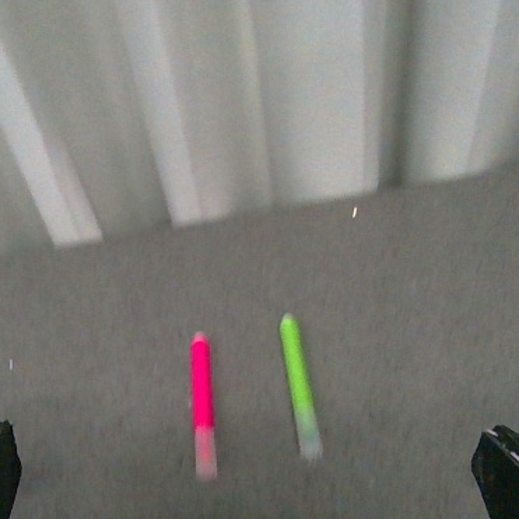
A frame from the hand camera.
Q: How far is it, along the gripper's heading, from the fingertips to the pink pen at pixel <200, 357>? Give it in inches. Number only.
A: 12.6
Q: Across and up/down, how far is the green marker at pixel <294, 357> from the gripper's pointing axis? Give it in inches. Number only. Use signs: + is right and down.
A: [3.0, 7.4]
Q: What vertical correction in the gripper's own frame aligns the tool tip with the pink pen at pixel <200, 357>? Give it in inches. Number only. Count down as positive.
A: 7.9
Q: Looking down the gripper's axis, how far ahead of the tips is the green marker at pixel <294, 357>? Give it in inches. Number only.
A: 11.8
